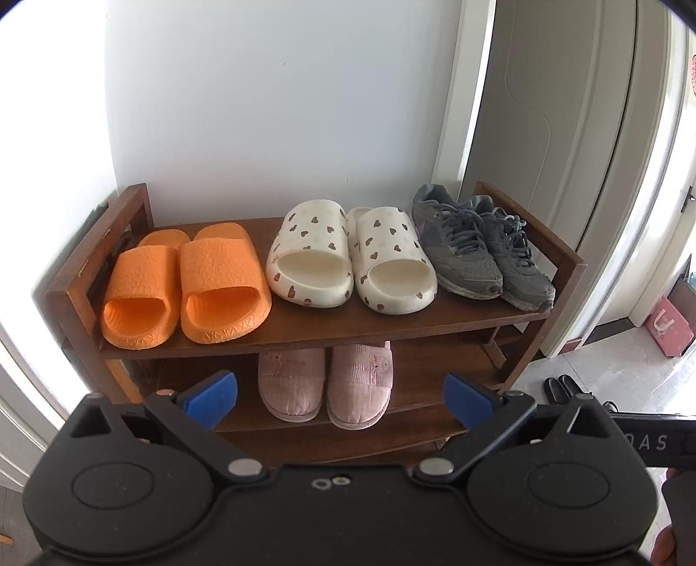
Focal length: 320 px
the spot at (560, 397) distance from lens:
1040 mm.
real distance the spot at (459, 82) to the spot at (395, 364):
519 mm.
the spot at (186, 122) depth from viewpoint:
422 mm.
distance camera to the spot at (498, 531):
40 mm.
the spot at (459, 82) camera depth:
457 mm.
